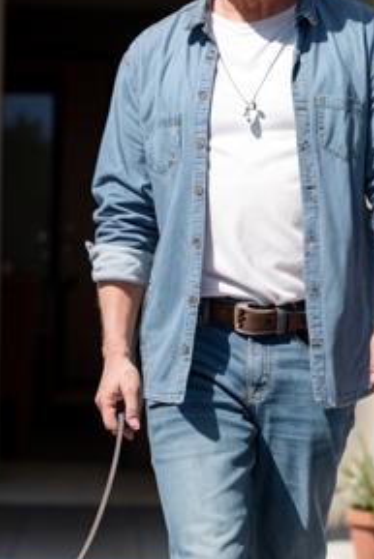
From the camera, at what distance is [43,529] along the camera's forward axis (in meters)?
8.25

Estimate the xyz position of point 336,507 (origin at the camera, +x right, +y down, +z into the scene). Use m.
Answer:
(0.76, 1.16, 8.30)

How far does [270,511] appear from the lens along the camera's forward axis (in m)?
3.46

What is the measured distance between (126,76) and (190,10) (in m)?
0.19

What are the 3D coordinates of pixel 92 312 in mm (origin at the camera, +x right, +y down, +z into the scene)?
(-860, 297, 14805)

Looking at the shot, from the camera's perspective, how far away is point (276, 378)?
3339 millimetres

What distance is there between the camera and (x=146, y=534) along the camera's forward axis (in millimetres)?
8260

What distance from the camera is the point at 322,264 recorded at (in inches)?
131

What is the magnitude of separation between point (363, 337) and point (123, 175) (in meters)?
0.63

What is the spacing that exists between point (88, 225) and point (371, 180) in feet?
37.0

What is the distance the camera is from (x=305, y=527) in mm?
3443

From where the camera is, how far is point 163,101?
345 centimetres

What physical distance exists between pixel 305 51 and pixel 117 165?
47 centimetres

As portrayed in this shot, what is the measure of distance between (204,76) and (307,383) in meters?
0.67

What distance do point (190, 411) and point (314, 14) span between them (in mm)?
869

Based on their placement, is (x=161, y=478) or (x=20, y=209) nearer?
(x=161, y=478)

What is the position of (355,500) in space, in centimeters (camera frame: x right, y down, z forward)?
(72, 94, 692)

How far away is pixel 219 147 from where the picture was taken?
3.40 metres

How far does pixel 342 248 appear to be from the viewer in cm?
334
